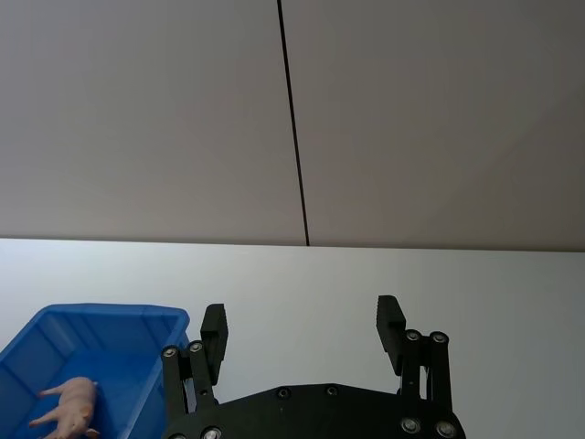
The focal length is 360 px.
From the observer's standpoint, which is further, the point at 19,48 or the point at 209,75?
the point at 19,48

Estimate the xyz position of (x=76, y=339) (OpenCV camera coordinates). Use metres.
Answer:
(-0.251, 0.141, 0.419)

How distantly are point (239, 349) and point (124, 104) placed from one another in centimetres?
35.3

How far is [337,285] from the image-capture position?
473mm

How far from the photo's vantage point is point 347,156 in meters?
0.462

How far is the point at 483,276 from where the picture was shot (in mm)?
453

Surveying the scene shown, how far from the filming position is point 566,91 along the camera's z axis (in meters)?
0.370

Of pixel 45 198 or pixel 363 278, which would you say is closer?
pixel 363 278

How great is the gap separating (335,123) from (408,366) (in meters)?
0.351

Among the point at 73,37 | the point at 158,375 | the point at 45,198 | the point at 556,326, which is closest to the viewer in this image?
the point at 158,375

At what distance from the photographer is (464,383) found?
13.47 inches

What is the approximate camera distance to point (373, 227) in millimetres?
514

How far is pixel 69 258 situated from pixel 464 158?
62.3 centimetres

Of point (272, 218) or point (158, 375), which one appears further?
point (272, 218)

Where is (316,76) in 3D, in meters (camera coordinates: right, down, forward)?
(0.030, -0.166, 0.414)

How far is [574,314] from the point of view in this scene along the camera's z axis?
388 millimetres

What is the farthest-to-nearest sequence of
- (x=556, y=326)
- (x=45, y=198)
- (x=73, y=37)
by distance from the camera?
(x=45, y=198), (x=73, y=37), (x=556, y=326)

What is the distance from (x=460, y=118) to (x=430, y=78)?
2.30 inches

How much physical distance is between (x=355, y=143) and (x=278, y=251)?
0.200m

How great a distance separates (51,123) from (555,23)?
0.631 m

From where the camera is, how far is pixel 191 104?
46.3 centimetres

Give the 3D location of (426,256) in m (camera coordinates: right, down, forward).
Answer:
(0.188, 0.051, 0.498)

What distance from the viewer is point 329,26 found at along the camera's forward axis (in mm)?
382
